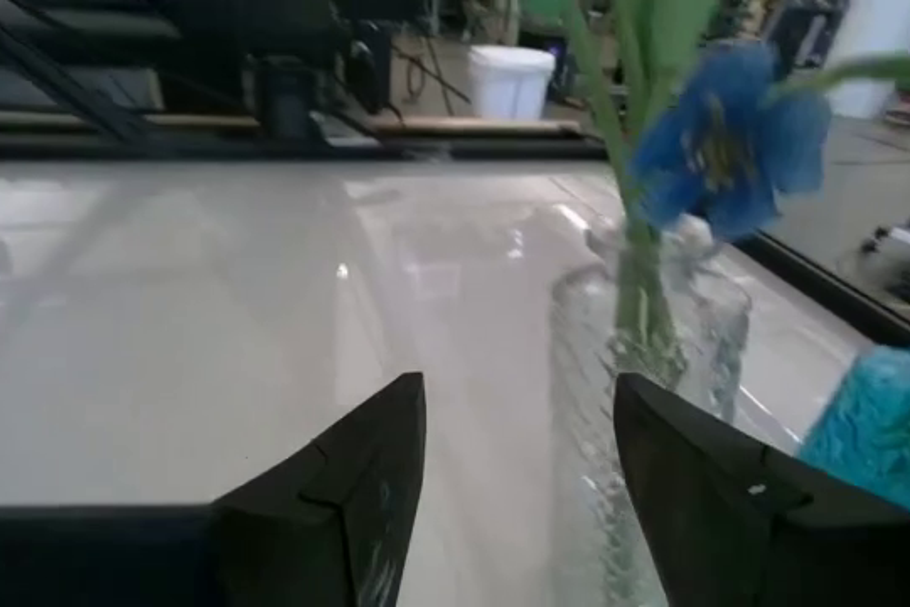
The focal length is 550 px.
(1) Sideways move to line up with the small blue vase, please.
[1] 13.5 cm left
[2] 13.5 cm right
Solution: 2
(2) Suppose you drive the end effector forward by 10 cm. Would you still come up short of the small blue vase?
[1] No
[2] Yes
Solution: 1
(3) Seen from my wrist camera, is the small blue vase above or below my line, and how far?
[1] 5.8 cm down
[2] 5.8 cm up
Solution: 1
